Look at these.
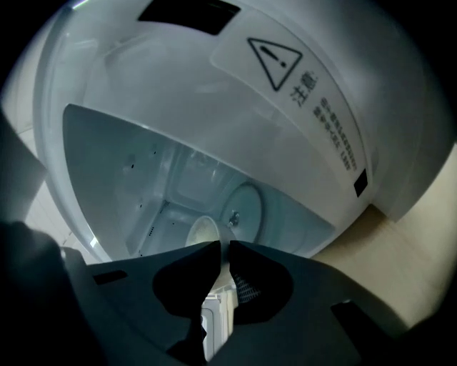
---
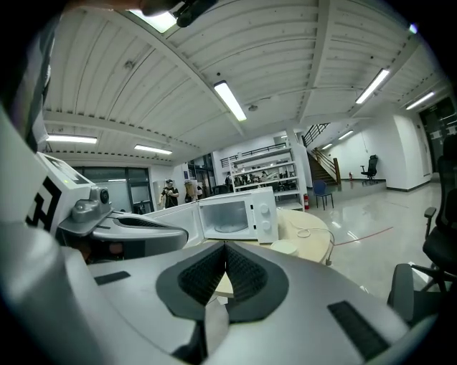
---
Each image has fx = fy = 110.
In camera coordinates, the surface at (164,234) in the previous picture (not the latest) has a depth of eleven inches.
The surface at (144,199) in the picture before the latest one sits eight inches from the camera.
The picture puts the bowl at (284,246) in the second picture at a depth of fourteen inches.
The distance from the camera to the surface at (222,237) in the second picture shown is twenty-three inches.
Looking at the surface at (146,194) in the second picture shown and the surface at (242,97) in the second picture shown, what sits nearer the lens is the surface at (242,97) in the second picture shown.
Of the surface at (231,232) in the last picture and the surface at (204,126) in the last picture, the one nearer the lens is the surface at (231,232) in the last picture.
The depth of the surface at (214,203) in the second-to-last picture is fifteen inches.
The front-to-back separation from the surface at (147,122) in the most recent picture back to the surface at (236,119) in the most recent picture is twenty-eight inches.
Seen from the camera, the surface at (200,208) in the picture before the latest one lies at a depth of fifteen inches.
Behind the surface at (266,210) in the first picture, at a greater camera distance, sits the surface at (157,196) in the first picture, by five inches.
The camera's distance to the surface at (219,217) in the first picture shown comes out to twelve inches.
